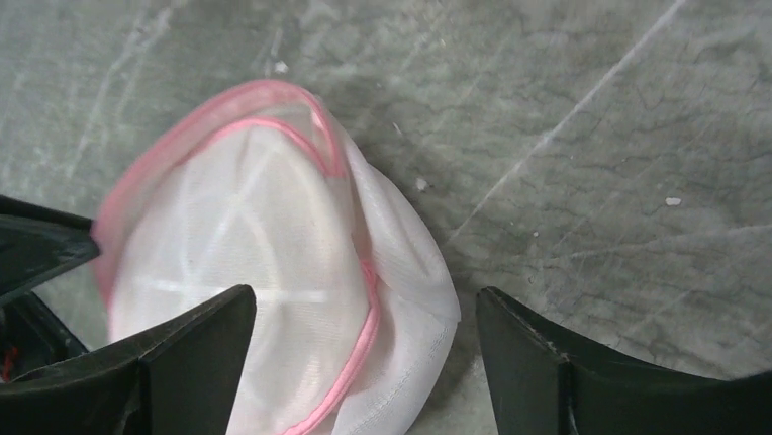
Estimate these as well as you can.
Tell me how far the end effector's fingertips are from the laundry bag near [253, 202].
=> about 6.8 cm
